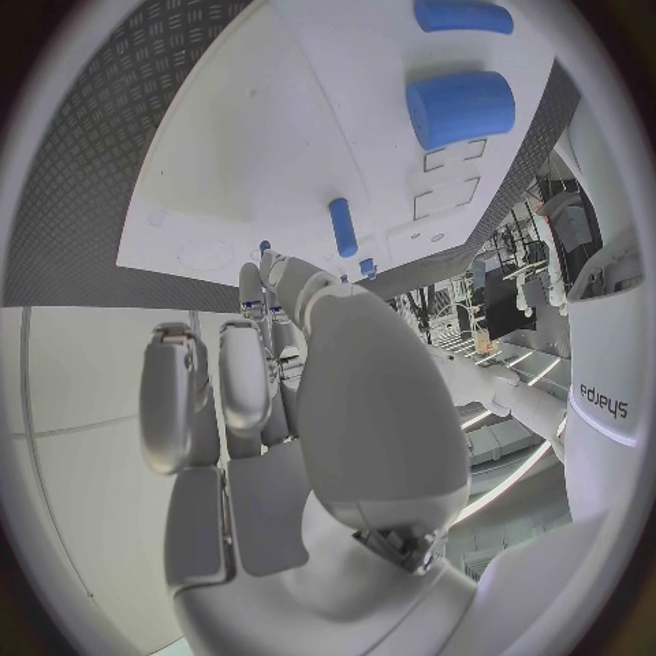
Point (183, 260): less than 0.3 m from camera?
Yes
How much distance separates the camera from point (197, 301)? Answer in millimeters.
292
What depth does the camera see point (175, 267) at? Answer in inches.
6.9
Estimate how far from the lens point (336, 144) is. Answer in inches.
4.0
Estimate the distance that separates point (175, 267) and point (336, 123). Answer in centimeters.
20.9
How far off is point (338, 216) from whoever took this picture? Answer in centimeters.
13.9
